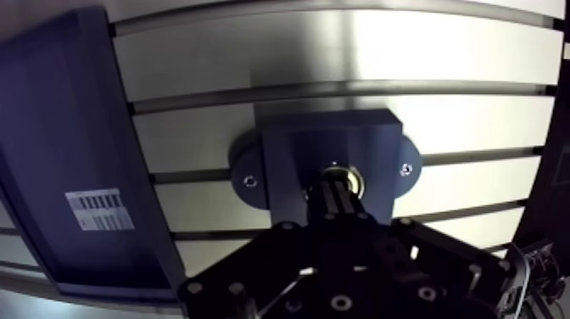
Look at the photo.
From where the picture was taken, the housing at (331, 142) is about 166 mm away.
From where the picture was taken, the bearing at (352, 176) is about 173 mm away.
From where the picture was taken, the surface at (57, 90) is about 170 mm away.
